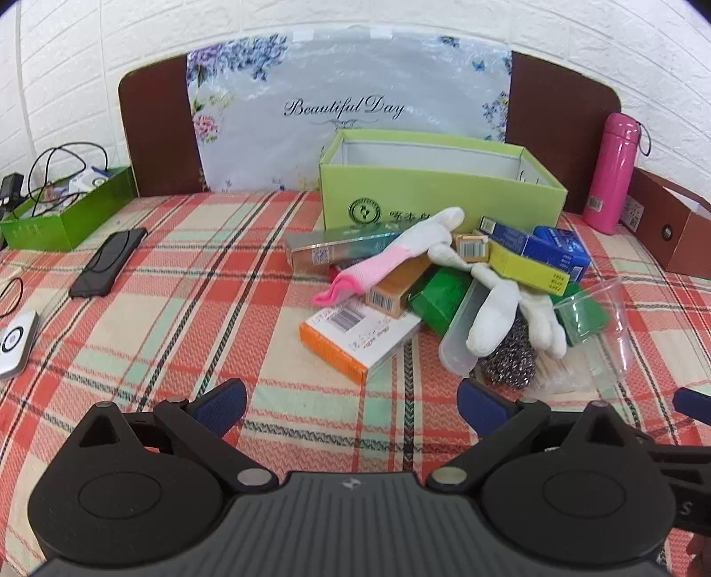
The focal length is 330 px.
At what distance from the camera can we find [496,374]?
0.22 m

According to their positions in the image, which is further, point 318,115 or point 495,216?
point 318,115

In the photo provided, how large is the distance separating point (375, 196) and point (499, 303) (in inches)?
7.24

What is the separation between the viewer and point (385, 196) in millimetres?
340

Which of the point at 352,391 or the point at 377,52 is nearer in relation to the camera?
the point at 352,391

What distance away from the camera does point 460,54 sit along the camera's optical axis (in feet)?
1.12

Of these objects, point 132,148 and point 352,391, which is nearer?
point 352,391

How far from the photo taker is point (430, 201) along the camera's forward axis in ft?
1.10

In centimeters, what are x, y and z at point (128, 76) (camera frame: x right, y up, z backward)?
(-39.1, 39.6, -37.9)

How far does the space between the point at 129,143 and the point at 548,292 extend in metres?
0.69

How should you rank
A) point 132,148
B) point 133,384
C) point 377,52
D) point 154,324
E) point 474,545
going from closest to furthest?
point 474,545
point 133,384
point 154,324
point 377,52
point 132,148

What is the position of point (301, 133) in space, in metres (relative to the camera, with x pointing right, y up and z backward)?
(-0.073, 0.251, -0.446)

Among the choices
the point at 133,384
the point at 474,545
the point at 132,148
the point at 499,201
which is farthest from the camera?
the point at 132,148

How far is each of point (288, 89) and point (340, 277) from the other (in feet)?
1.12

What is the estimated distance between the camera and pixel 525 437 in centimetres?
7.1

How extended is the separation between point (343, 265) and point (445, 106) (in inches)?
11.56

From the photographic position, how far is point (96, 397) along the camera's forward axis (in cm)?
21.4

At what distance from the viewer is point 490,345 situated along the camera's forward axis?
19.7 cm

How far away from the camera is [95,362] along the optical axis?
0.24 m

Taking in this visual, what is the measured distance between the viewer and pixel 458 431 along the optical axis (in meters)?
0.20

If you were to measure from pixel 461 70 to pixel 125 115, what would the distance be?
0.57 meters

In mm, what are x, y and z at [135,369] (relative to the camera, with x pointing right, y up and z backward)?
(-188, -60, -241)

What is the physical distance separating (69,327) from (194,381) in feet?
0.66
